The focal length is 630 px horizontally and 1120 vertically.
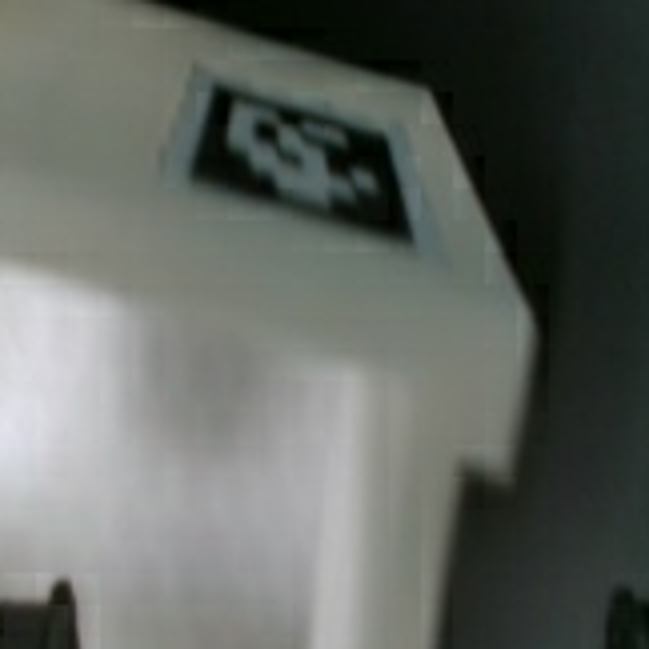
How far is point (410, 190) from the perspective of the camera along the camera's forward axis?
6.2 centimetres

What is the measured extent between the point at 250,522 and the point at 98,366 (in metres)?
0.027

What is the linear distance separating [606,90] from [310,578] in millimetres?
60

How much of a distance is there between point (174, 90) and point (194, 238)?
2.2 centimetres

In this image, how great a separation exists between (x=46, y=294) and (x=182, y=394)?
21 mm

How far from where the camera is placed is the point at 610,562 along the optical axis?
0.106 meters

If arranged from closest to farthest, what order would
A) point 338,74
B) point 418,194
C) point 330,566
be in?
1. point 418,194
2. point 338,74
3. point 330,566

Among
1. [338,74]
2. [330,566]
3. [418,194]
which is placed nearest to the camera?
[418,194]

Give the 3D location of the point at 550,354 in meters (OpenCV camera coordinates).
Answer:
(0.034, 0.003, 0.097)

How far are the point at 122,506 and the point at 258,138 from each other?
2.10 inches

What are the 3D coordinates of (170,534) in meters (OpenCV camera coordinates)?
(-0.025, 0.019, 0.101)

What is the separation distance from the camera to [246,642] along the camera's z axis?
0.348ft

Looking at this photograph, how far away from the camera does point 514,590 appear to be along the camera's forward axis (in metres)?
0.107

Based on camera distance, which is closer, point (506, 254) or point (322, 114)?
point (322, 114)

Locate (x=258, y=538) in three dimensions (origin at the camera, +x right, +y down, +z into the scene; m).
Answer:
(-0.011, 0.019, 0.101)

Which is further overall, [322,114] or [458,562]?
[458,562]

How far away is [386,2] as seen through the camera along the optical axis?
0.276 feet

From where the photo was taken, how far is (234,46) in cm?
8.0

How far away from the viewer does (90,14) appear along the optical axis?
0.243ft

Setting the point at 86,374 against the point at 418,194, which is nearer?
the point at 418,194

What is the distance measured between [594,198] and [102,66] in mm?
67

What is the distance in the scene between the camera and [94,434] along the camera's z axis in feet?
0.316

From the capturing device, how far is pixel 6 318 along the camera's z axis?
0.301ft
